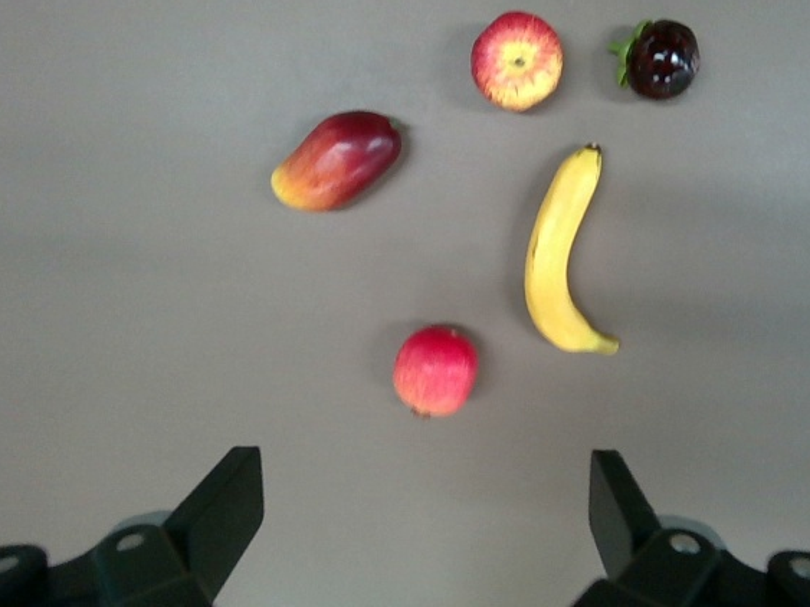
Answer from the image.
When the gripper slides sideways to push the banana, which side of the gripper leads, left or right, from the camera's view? right
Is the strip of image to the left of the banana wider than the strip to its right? yes
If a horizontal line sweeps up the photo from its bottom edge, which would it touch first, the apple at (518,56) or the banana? the banana
